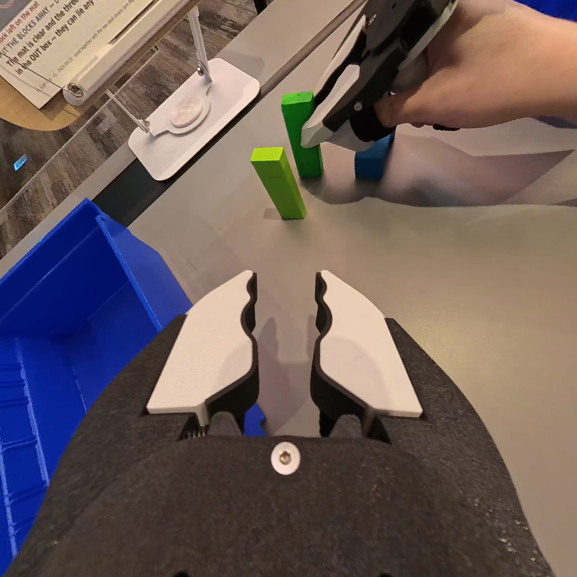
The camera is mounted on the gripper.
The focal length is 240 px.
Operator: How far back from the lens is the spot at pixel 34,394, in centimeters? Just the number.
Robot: 27.1
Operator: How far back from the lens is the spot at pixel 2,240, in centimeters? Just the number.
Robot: 192.4
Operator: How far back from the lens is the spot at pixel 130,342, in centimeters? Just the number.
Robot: 31.0
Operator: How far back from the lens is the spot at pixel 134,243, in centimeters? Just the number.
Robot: 27.6
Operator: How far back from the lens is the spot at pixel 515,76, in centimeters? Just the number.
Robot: 14.5
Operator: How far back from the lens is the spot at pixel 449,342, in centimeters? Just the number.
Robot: 21.0
